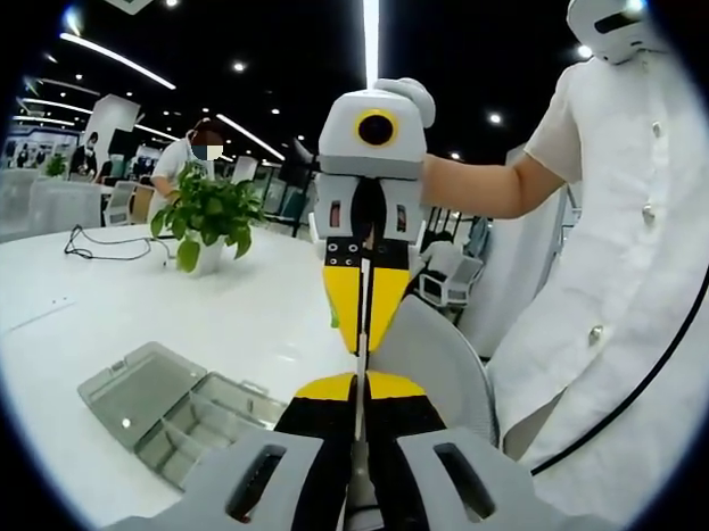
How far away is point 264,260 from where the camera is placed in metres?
0.977

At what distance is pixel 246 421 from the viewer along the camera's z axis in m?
0.225

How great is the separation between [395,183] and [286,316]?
18.28 inches

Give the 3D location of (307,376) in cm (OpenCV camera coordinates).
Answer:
(-7.8, 18.5, 36.3)

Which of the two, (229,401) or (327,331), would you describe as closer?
(229,401)

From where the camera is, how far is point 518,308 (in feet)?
5.528

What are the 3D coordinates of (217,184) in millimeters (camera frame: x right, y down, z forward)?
(-394, -233, 582)

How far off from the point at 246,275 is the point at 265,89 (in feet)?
13.204

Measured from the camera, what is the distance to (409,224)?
15.4cm

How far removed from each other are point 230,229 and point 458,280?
2182 mm

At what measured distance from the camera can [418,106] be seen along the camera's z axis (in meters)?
0.145

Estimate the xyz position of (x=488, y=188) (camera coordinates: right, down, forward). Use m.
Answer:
(0.187, -0.109, 0.285)

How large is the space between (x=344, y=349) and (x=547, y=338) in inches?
16.21

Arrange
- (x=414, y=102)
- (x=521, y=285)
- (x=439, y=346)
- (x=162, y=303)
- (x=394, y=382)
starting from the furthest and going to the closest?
(x=521, y=285) → (x=162, y=303) → (x=439, y=346) → (x=414, y=102) → (x=394, y=382)

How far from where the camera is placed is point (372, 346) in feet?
0.374

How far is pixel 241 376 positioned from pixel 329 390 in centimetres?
29.5

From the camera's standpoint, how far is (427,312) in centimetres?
42.4

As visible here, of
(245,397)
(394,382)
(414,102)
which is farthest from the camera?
(245,397)

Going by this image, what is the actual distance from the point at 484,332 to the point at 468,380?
226.4 centimetres

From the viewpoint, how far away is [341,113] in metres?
0.129

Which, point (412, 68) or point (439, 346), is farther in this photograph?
point (412, 68)

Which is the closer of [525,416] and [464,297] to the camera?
[525,416]

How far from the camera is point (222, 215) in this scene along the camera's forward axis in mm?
572
